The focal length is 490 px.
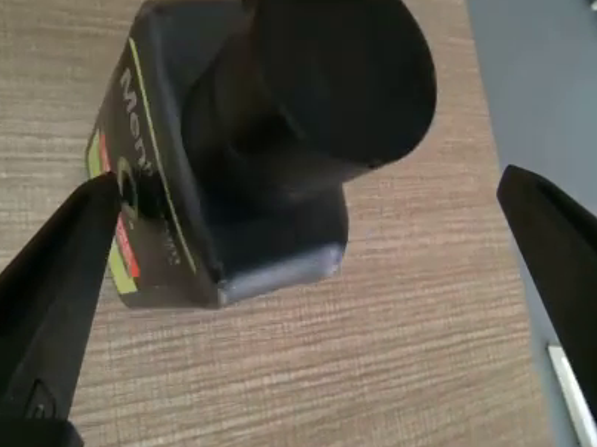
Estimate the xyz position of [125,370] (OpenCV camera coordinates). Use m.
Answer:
(-0.059, 0.050, 0.162)

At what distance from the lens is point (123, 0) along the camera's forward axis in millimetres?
182

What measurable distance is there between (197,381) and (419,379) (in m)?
0.102

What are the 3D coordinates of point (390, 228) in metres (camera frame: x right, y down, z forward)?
(0.041, 0.002, 0.224)

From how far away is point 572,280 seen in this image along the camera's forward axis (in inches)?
3.77

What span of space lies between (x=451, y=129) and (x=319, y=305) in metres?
0.120

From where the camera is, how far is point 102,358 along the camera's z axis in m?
0.159

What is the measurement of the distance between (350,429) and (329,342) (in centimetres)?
3.6

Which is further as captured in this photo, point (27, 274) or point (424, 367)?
point (424, 367)

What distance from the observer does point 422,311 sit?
226 millimetres

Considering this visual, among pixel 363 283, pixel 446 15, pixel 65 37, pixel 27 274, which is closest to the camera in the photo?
pixel 27 274

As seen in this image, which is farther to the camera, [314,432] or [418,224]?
[418,224]

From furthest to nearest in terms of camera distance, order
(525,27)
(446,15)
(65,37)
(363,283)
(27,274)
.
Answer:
(525,27), (446,15), (363,283), (65,37), (27,274)

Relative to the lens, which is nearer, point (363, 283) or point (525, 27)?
point (363, 283)

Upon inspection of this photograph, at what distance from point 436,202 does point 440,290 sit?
0.140 feet

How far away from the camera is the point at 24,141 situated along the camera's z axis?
0.158 m

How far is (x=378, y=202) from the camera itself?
0.224 metres

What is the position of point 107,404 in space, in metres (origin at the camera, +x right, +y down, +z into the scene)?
(-0.063, 0.060, 0.157)

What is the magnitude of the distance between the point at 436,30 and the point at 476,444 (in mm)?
208

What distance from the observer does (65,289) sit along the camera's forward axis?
0.083 meters

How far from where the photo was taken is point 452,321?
23.4 centimetres

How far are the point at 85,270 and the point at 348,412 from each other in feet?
0.459

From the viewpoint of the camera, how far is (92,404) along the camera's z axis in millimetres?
155
